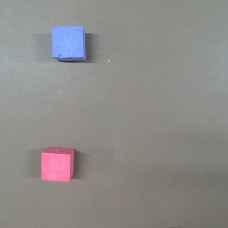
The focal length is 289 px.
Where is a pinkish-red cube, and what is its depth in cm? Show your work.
Location: (58, 163)
Edge pixels: (41, 163), (73, 165)
Apparent size = √((73 − 41)² + (165 − 163)²) = 32 px
Real size ≈ 6.7 cm
Distance = focal length × real size ÷ apparent size = 289 × 6.7 ÷ 32 = 60.5 cm
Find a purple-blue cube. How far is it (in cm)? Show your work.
Location: (68, 43)
Edge pixels: (68, 26), (68, 60)
Apparent size = 60 − 26 = 34 px
Real size ≈ 6.5 cm
Distance = focal length × real size ÷ apparent size = 289 × 6.5 ÷ 34 = 55.2 cm
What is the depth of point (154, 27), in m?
0.603
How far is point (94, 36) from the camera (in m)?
0.608
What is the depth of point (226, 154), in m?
0.641
